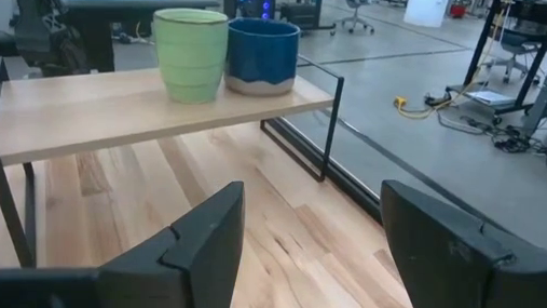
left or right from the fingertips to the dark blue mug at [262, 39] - left
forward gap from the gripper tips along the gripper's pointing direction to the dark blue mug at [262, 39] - 363 mm
